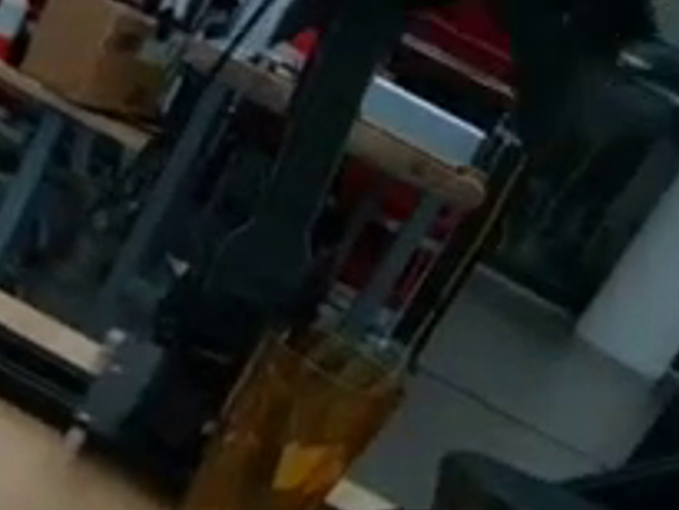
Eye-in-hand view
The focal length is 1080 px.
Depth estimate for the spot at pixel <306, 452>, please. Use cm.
62.0cm.

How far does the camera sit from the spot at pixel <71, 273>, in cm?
343.9cm.

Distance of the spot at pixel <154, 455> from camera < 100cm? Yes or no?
Yes.

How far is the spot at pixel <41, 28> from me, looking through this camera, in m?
2.724m.

